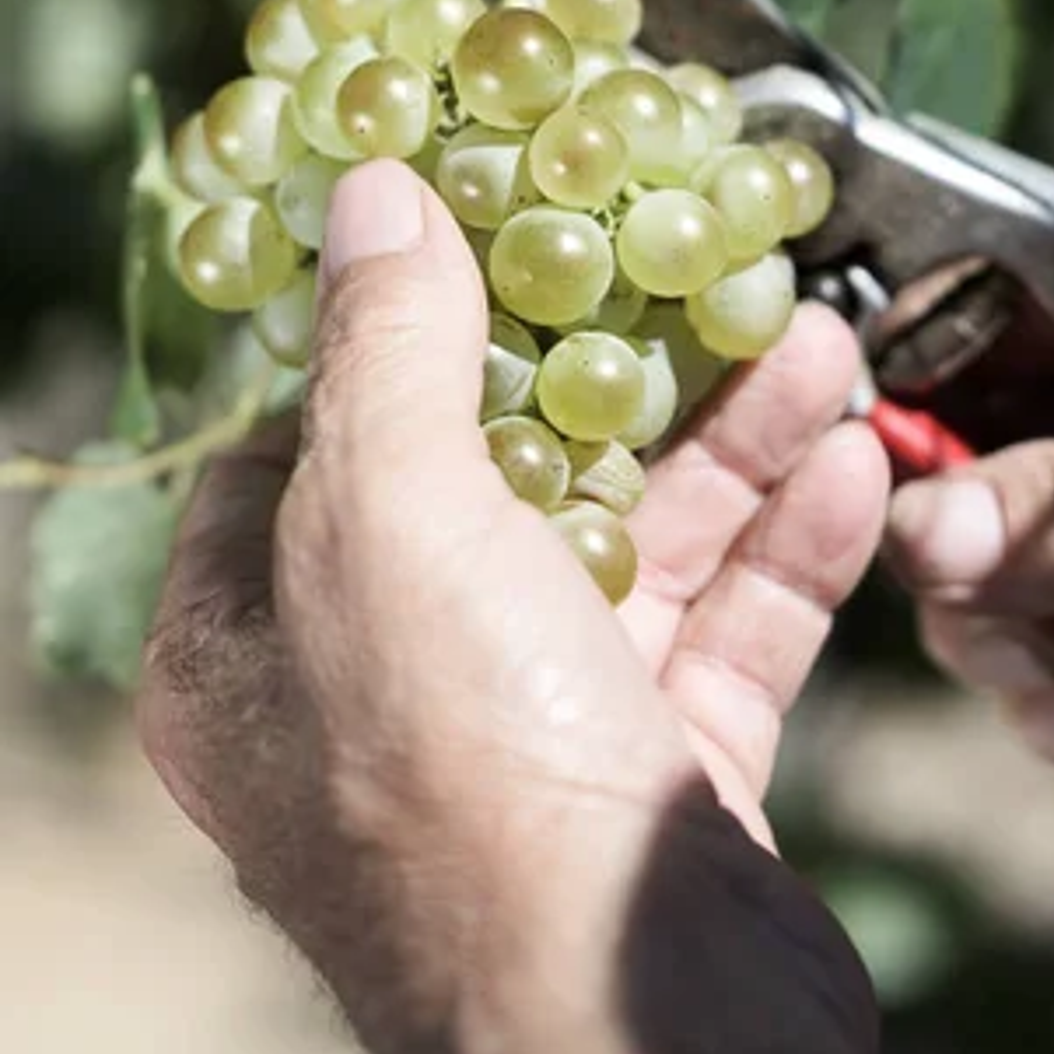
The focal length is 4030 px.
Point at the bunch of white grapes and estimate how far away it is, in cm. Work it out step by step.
Position in the image: (530, 201)
Opposite edges: (250, 40), (754, 355)
Size in the image = √((754 − 250)² + (355 − 40)²) = 594 px
Physical size ≈ 7.8 cm
Depth = focal length × physical size / size in the image = 4030 × 7.8 / 594 = 52.9 cm
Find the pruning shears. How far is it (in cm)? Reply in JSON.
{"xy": [912, 232], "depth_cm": 56.3}
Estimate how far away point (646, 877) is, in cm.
47.9
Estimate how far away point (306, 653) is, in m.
0.492
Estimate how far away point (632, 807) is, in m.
0.483
